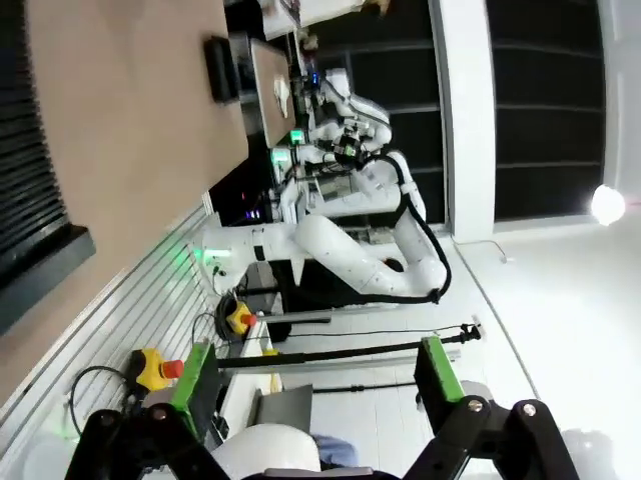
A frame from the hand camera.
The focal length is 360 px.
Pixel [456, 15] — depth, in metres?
3.639 m.

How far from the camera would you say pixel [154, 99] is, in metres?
0.553 m.

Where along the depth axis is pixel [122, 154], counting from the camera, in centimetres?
46.1 cm.

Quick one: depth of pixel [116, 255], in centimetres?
43.6 cm.

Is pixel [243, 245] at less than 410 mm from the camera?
No.

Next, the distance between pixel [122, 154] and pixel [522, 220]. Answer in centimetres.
572.8 cm.

